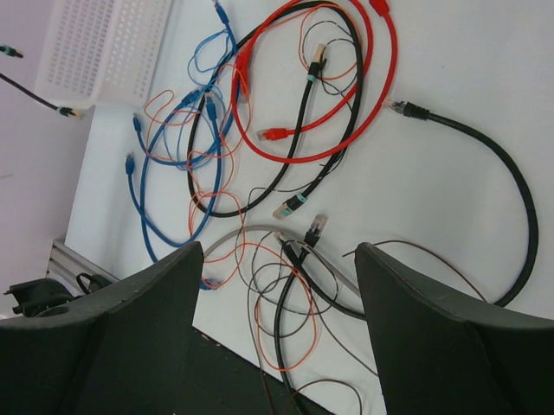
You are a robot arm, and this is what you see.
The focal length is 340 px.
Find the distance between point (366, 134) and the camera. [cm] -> ~34.9 cm.
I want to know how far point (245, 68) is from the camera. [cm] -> ~45.1 cm.
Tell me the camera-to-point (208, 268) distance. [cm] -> ~45.7 cm.
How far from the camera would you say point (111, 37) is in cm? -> ~49.4 cm.
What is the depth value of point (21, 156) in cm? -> ~66.9 cm.
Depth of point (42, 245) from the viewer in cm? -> ~73.2 cm.
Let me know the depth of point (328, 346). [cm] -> ~34.4 cm.
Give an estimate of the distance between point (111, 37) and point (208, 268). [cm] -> ~36.9 cm.
